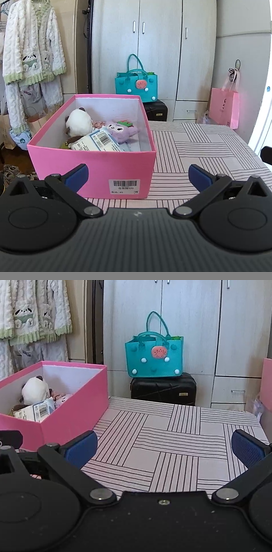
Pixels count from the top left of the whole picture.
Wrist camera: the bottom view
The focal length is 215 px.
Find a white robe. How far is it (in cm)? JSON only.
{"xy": [30, 294], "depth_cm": 93.0}
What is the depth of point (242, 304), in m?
1.18
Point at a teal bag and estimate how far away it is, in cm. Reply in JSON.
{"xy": [154, 355], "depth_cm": 109.7}
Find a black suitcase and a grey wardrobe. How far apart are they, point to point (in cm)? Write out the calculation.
Black suitcase: at (163, 389), depth ~ 112.6 cm
Grey wardrobe: at (189, 280), depth ~ 114.3 cm
Offset across the image ~ 65.2 cm
Depth offset = 114.3 - 112.6 = 1.7 cm
Distance = sqrt(offset across the image**2 + depth offset**2) = sqrt(65.2**2 + 1.7**2) = 65.2 cm
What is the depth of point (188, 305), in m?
1.19
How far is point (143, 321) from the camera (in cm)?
123.2
